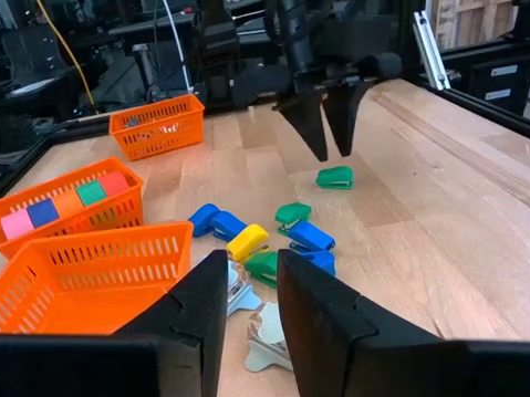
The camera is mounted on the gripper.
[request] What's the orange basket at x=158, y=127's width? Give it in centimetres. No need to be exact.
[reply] 14
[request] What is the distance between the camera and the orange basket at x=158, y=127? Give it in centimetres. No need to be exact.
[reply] 58
